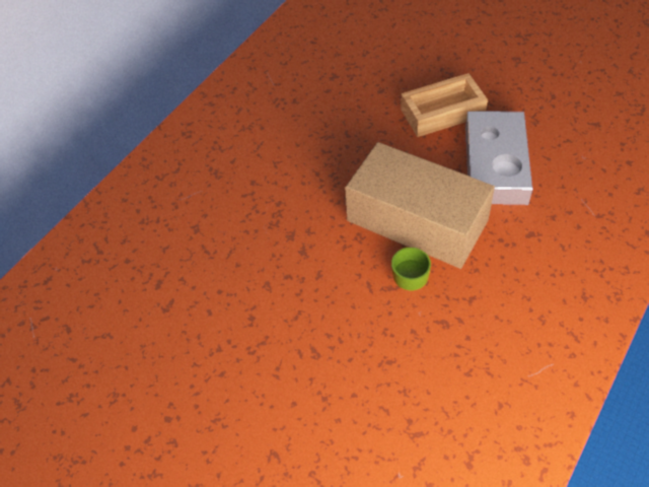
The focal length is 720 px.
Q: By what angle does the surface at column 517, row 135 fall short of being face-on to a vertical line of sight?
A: 0°
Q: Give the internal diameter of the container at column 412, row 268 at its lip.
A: 1.2 inches
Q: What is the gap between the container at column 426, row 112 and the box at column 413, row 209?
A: 2.6 inches
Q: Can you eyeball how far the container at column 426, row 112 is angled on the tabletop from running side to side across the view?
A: 20°
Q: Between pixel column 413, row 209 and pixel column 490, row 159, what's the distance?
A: 4.4 inches
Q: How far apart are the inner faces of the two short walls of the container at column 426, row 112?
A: 2.4 inches
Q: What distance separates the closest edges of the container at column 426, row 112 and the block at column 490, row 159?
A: 0.3 inches
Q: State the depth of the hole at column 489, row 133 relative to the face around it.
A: 0.3 inches
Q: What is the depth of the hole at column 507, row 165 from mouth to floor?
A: 0.4 inches
